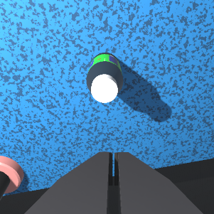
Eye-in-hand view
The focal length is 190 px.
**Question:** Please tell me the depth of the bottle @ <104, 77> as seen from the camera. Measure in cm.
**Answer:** 20.3 centimetres.

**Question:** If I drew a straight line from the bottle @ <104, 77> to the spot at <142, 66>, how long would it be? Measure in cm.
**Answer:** 12.0 centimetres.

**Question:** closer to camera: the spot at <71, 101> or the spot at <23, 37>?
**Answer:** The spot at <23, 37>.

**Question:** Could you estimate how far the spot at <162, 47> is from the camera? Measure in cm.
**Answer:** 28.8 centimetres.

